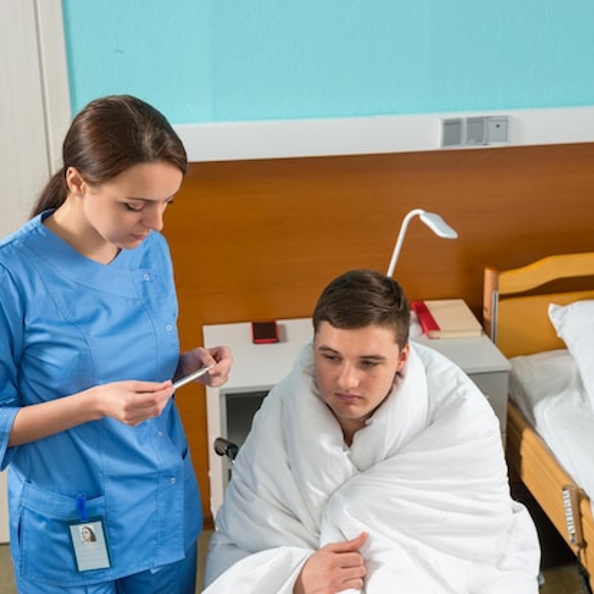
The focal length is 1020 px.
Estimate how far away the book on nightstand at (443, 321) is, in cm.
315.4
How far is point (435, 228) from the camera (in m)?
2.826
